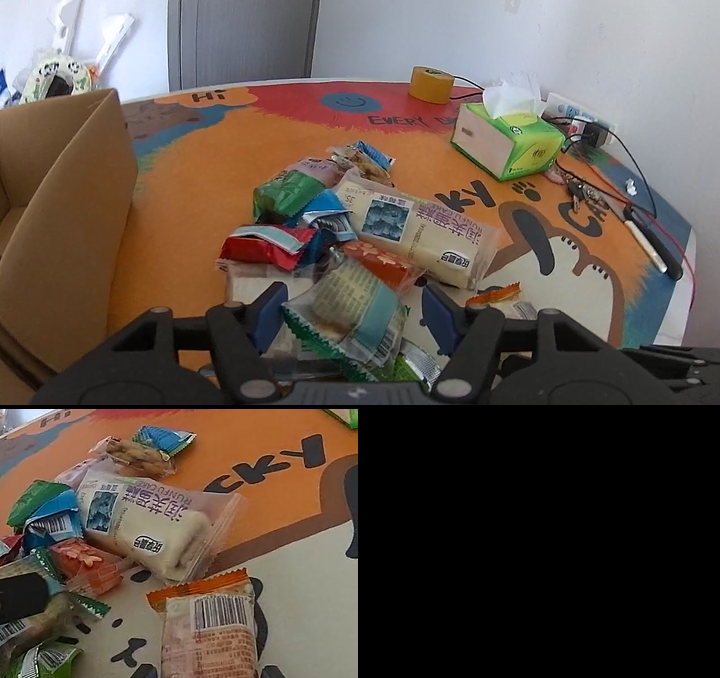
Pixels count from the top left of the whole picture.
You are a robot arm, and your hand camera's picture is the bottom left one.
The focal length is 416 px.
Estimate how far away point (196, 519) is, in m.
0.21
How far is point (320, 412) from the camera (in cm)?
33.4
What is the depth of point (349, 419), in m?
0.29
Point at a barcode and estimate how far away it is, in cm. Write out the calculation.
Location: (220, 612)
Opposite edges: (192, 613), (247, 610)
Apparent size = sqrt((247 - 192)^2 + (613 - 610)^2) = 55 px
Real size: about 1.8 cm
Distance from the camera = focal length * real size / apparent size = 416 * 1.8 / 55 = 13.6 cm
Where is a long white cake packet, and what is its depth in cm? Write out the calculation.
Location: (151, 527)
Opposite edges: (147, 568), (161, 484)
Apparent size = sqrt((161 - 147)^2 + (568 - 484)^2) = 85 px
Real size: about 4.6 cm
Distance from the camera = focal length * real size / apparent size = 416 * 4.6 / 85 = 22.5 cm
